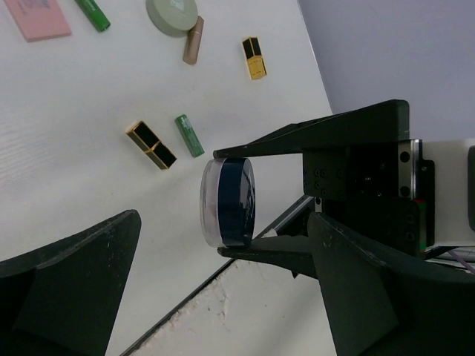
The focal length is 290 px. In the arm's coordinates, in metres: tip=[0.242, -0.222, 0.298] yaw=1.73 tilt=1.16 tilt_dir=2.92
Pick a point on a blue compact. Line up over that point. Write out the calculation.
Blue compact: pixel (228, 202)
Where the gripper would land: (82, 218)
Gap right in the image ~ 0.025 m
Gap up in the image ~ 0.009 m
Image right, in the arm's axes = (cos(yaw), sin(yaw)) = (cos(1.73), sin(1.73)) = (-0.159, 0.987)
Image up, in the arm's axes = (-sin(yaw), cos(yaw)) = (-0.987, -0.159)
Move = gap right * image right + gap up * image up = 0.025 * (-0.159, 0.987) + 0.009 * (-0.987, -0.159) = (-0.013, 0.023) m
Target = tip + move = (0.242, -0.222) + (-0.013, 0.023) = (0.229, -0.199) m
Length of the move = sqrt((-0.013)**2 + 0.023**2) = 0.026 m
Lined up before the move (within 0.02 m)? 0.026 >= 0.02, so no
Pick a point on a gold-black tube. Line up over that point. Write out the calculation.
Gold-black tube: pixel (151, 145)
Where the gripper would land: (82, 218)
Gap right in the image ~ 0.075 m
Gap up in the image ~ 0.100 m
Image right, in the arm's axes = (cos(yaw), sin(yaw)) = (cos(1.73), sin(1.73)) = (-0.159, 0.987)
Image up, in the arm's axes = (-sin(yaw), cos(yaw)) = (-0.987, -0.159)
Move = gap right * image right + gap up * image up = 0.075 * (-0.159, 0.987) + 0.100 * (-0.987, -0.159) = (-0.111, 0.058) m
Target = tip + move = (0.242, -0.222) + (-0.111, 0.058) = (0.131, -0.164) m
Length of the move = sqrt((-0.111)**2 + 0.058**2) = 0.125 m
Lined up before the move (within 0.02 m)? 0.125 >= 0.02, so no
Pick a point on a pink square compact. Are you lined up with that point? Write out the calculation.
Pink square compact: pixel (37, 18)
Where the gripper would land: (82, 218)
Gap right in the image ~ -0.069 m
Gap up in the image ~ 0.229 m
Image right, in the arm's axes = (cos(yaw), sin(yaw)) = (cos(1.73), sin(1.73)) = (-0.159, 0.987)
Image up, in the arm's axes = (-sin(yaw), cos(yaw)) = (-0.987, -0.159)
Move = gap right * image right + gap up * image up = -0.069 * (-0.159, 0.987) + 0.229 * (-0.987, -0.159) = (-0.215, -0.105) m
Target = tip + move = (0.242, -0.222) + (-0.215, -0.105) = (0.027, -0.327) m
Length of the move = sqrt((-0.215)**2 + (-0.105)**2) = 0.239 m
Lined up (within 0.02 m)? 0.239 >= 0.02, so no
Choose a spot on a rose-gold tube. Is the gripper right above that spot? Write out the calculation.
Rose-gold tube: pixel (194, 41)
Where the gripper would land: (82, 218)
Gap right in the image ~ 0.136 m
Gap up in the image ~ 0.283 m
Image right, in the arm's axes = (cos(yaw), sin(yaw)) = (cos(1.73), sin(1.73)) = (-0.159, 0.987)
Image up, in the arm's axes = (-sin(yaw), cos(yaw)) = (-0.987, -0.159)
Move = gap right * image right + gap up * image up = 0.136 * (-0.159, 0.987) + 0.283 * (-0.987, -0.159) = (-0.301, 0.089) m
Target = tip + move = (0.242, -0.222) + (-0.301, 0.089) = (-0.059, -0.133) m
Length of the move = sqrt((-0.301)**2 + 0.089**2) = 0.314 m
Lined up (within 0.02 m)? 0.314 >= 0.02, so no
